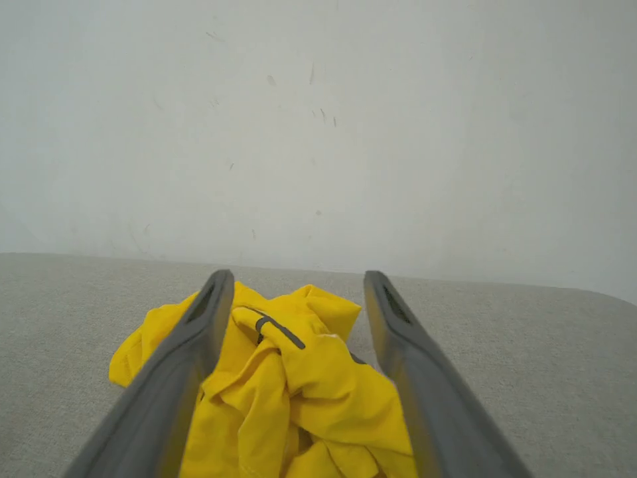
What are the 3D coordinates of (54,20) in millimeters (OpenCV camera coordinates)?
(-443, -369, 505)

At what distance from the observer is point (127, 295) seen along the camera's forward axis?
387 mm

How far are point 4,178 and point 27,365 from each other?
0.61m

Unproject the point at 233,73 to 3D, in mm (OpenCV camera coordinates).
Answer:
(-135, -262, 508)

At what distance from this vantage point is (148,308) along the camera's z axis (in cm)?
36.0

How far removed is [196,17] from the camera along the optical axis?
48.1cm

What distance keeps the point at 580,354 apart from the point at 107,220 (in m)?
0.79

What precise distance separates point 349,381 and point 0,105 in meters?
0.82

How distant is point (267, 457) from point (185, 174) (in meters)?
0.53

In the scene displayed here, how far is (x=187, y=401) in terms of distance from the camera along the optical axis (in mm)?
69

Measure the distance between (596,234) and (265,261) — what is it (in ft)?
1.87

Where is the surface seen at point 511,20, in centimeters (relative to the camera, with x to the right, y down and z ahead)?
(25.7, -29.1, 43.7)

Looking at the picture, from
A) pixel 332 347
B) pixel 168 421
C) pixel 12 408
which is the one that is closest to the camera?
pixel 168 421

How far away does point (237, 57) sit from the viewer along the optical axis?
49.7 centimetres

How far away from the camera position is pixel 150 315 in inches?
11.50

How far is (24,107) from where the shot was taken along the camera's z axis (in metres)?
0.57

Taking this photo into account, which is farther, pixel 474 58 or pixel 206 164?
pixel 206 164

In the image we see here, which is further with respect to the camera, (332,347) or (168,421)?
(332,347)

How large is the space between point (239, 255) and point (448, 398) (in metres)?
0.61

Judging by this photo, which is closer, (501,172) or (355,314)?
(355,314)

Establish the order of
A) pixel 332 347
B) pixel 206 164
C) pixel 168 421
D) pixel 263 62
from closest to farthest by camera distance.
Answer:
1. pixel 168 421
2. pixel 332 347
3. pixel 263 62
4. pixel 206 164

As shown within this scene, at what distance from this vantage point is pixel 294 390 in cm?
17.9

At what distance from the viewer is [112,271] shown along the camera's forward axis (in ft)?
1.50
